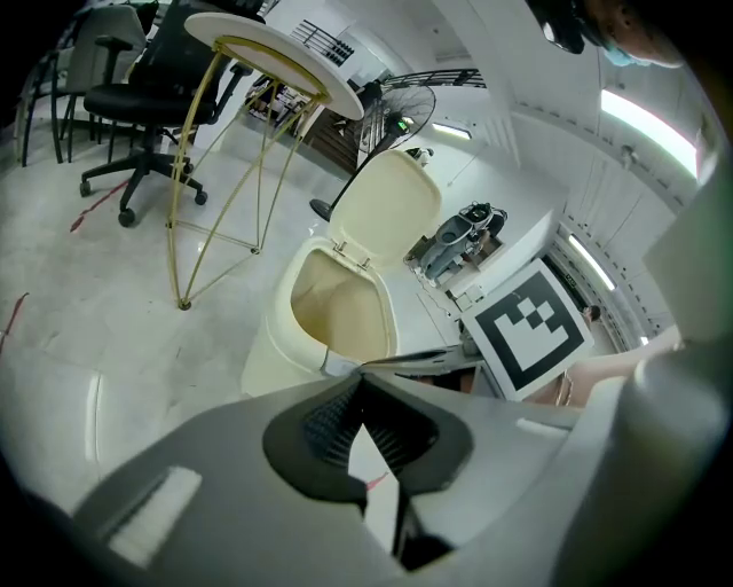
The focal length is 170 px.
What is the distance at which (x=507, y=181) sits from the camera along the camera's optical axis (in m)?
2.275

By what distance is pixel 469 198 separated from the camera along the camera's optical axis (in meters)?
2.811

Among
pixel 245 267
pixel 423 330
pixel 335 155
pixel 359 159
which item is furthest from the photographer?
pixel 359 159

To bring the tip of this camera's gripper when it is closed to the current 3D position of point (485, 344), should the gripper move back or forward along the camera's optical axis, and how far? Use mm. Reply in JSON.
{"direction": "back", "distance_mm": 21}

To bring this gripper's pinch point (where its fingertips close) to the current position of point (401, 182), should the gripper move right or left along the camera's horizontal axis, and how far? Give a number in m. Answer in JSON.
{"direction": "right", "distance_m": 0.067}

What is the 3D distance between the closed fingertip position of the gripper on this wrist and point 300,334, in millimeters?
96

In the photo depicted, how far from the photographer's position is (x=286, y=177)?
1.513 metres

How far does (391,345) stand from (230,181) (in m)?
1.414

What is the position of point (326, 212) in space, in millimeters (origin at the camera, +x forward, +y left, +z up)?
(1526, 342, 746)

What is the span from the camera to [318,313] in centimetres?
45.2

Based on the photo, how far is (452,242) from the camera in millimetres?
2074

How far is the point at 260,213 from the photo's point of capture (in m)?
0.917

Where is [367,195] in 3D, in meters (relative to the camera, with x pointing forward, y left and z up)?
(0.310, -0.007, 0.188)

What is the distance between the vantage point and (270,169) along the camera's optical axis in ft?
4.554

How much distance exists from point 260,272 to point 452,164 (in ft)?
14.510

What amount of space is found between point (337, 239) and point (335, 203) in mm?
1436

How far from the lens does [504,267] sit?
277.6 centimetres

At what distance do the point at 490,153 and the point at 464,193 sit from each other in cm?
114.5

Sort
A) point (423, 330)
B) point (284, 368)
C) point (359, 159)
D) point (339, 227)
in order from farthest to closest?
1. point (359, 159)
2. point (423, 330)
3. point (339, 227)
4. point (284, 368)

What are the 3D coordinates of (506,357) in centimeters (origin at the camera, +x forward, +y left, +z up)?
(7.9, -8.2, -3.8)

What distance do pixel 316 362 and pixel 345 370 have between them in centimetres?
3.2

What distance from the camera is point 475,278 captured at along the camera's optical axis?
2651mm

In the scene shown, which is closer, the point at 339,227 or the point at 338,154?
the point at 339,227

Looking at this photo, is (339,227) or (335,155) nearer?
(339,227)

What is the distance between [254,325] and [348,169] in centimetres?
406.4

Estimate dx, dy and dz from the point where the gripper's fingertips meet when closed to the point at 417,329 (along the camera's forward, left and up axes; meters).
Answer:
(1.213, -0.423, -0.249)

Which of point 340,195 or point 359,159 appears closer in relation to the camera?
point 340,195
